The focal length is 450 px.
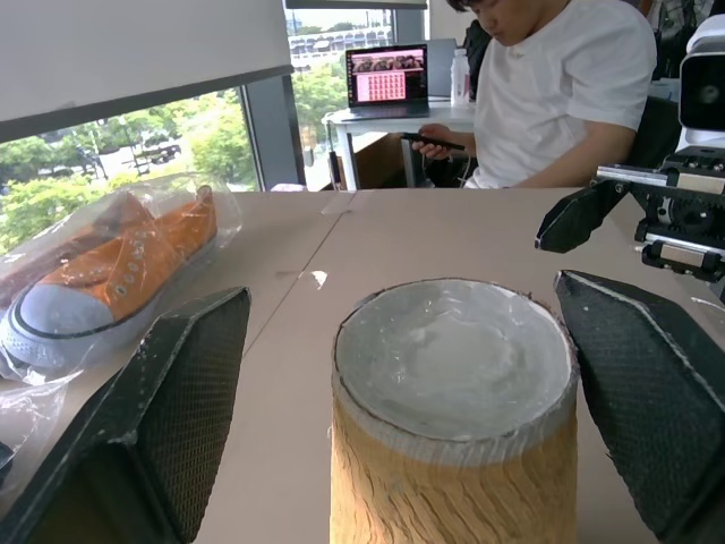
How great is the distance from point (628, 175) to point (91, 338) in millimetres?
400

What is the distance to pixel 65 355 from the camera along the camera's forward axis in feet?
1.171

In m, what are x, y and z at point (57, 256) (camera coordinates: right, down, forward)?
(-0.273, -0.015, 0.395)

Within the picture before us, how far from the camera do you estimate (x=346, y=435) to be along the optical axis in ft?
0.279

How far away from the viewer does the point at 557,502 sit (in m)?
0.082

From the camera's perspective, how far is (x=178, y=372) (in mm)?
66

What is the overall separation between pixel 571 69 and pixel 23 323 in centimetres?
94.2

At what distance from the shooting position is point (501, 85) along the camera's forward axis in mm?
948

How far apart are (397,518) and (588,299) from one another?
0.057 m

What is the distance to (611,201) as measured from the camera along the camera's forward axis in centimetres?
22.5

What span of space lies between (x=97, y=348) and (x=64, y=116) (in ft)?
2.176

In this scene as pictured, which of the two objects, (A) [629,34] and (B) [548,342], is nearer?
(B) [548,342]

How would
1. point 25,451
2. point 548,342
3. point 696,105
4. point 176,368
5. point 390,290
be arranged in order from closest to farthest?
point 176,368 < point 548,342 < point 390,290 < point 696,105 < point 25,451

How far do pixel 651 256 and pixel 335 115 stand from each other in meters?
1.373

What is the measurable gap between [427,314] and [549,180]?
87.0 centimetres

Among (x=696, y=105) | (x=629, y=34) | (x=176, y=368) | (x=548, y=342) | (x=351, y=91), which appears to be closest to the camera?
(x=176, y=368)

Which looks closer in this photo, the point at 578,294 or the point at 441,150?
the point at 578,294

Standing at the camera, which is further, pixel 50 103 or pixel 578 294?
pixel 50 103

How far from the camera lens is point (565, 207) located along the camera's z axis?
0.210 metres

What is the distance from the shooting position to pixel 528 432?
0.074 m

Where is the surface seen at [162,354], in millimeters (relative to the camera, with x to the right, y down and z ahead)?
(-30, 12, 66)

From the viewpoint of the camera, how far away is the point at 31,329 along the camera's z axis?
0.343 metres

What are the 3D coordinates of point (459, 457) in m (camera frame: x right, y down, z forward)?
(0.016, 0.030, 0.074)
